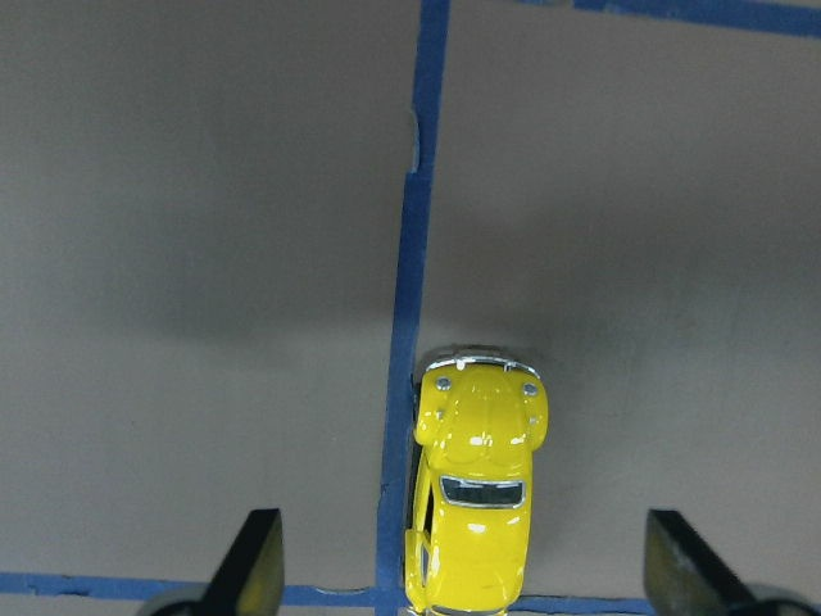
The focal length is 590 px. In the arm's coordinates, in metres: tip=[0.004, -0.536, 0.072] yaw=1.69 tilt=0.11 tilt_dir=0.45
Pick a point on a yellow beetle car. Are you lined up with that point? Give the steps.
Yellow beetle car: pixel (480, 429)
Where the gripper would land: (445, 445)
Offset right in the picture ~ 0.013 m
Offset up in the picture ~ 0.005 m
Picture right, in the arm's axes = (cos(yaw), sin(yaw)) = (cos(1.69), sin(1.69)) = (-0.119, 0.993)
Picture up, in the arm's axes = (-sin(yaw), cos(yaw)) = (-0.993, -0.119)
Move = offset right * picture right + offset up * picture up = 0.013 * (-0.119, 0.993) + 0.005 * (-0.993, -0.119) = (-0.007, 0.012) m
New position = tip + move = (0.004, -0.536) + (-0.007, 0.012) = (-0.003, -0.524) m
Length of the move = sqrt((-0.007)**2 + 0.012**2) = 0.014 m
Lined up (within 0.02 m)? 0.014 < 0.02, so yes
